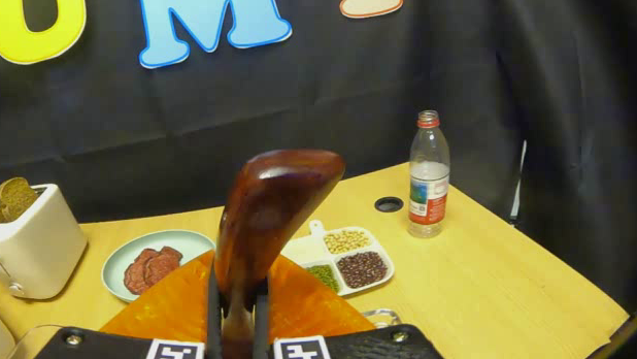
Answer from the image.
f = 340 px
Query: How much extra distance from the camera does the spot at <68, 240> have compared with the dark wooden spoon located at <280, 197>? Answer in a sentence.
Result: Depth difference is 39 cm.
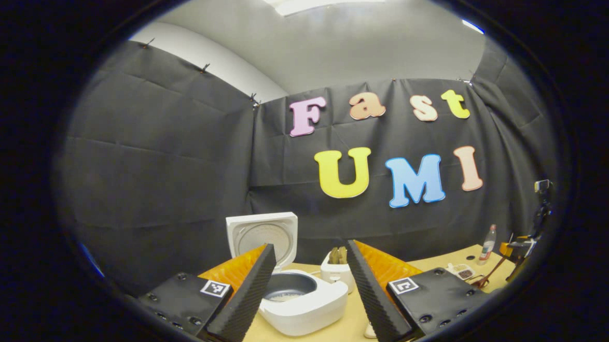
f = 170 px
Query: How much extra distance from the camera does the spot at <237, 68> have compared with the spot at <320, 100>? Answer in a sentence.
Result: Depth difference is 80 cm.
